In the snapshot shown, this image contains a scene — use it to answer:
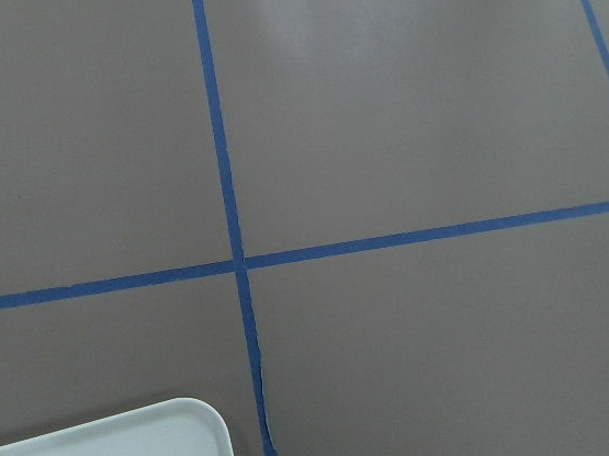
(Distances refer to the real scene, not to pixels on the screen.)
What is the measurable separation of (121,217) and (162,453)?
0.183 meters

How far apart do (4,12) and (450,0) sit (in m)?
0.414

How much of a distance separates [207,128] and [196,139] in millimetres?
14

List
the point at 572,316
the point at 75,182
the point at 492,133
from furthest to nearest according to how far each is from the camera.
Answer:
the point at 492,133
the point at 572,316
the point at 75,182

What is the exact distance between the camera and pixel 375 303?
1.393ft

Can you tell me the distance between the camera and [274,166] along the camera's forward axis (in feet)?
1.440

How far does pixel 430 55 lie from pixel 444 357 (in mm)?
280

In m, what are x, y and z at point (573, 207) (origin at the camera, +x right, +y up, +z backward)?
(0.246, 0.019, -0.475)

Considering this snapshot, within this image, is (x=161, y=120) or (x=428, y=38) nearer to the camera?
(x=161, y=120)

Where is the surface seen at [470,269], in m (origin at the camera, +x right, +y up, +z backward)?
(0.142, -0.035, -0.445)

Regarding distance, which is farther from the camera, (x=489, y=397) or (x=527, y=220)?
(x=527, y=220)

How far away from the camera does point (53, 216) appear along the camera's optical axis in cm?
39.9

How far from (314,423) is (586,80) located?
0.418 m

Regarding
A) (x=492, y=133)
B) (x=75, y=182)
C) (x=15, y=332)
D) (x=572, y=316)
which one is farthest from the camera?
(x=492, y=133)

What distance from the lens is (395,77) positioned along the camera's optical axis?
47.8 centimetres

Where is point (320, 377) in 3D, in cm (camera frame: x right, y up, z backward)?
(1.3, -11.8, -40.3)

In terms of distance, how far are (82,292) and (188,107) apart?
0.579 feet

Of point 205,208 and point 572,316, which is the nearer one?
point 205,208

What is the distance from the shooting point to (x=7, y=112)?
41.3 centimetres

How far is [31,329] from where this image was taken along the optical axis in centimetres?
37.7

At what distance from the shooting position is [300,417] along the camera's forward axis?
0.393 meters

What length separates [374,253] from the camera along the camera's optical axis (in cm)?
43.4

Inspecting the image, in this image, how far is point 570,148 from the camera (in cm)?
49.0
